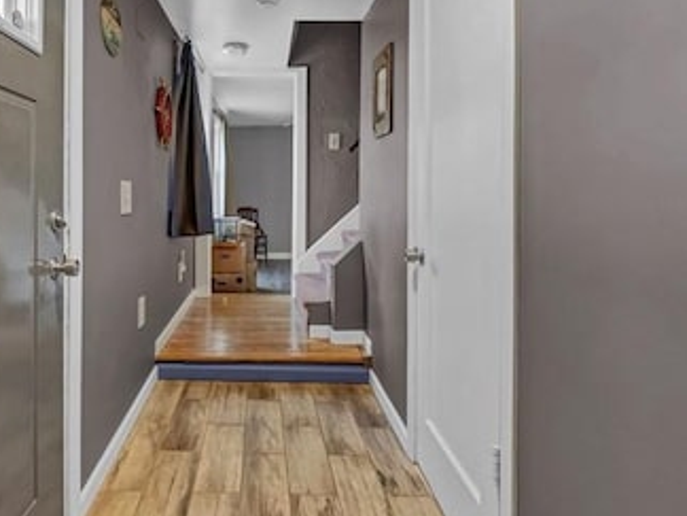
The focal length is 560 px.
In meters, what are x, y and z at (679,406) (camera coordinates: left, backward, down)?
(-0.48, -0.93, 0.21)

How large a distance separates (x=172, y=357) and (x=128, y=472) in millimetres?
1071

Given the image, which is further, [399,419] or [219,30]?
[219,30]

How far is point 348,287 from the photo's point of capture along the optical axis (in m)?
3.61

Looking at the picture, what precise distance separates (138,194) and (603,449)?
2.27m

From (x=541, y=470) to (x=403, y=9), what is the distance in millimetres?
1919

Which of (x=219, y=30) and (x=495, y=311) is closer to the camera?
(x=495, y=311)

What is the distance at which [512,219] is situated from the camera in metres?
1.42

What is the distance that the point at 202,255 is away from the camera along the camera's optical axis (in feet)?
17.7

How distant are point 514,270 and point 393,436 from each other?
1.46 m

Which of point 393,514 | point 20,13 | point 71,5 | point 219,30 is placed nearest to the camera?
point 20,13

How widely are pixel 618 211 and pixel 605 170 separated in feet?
0.26

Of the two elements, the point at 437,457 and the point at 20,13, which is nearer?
the point at 20,13

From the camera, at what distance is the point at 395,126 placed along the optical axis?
2.67 m

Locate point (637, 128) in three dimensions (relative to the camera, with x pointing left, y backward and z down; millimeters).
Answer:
(-473, -969, -219)

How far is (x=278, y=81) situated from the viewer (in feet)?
18.5

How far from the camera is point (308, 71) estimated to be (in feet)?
14.1

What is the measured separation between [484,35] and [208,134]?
399 centimetres

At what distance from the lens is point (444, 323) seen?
2014mm

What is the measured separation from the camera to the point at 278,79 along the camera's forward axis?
18.1 feet

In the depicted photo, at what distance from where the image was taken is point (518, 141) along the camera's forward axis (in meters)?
1.38

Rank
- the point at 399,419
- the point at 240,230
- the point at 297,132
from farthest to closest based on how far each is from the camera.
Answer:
the point at 240,230, the point at 297,132, the point at 399,419

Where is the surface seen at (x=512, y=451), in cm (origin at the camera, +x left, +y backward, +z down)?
(-40, -151, 46)
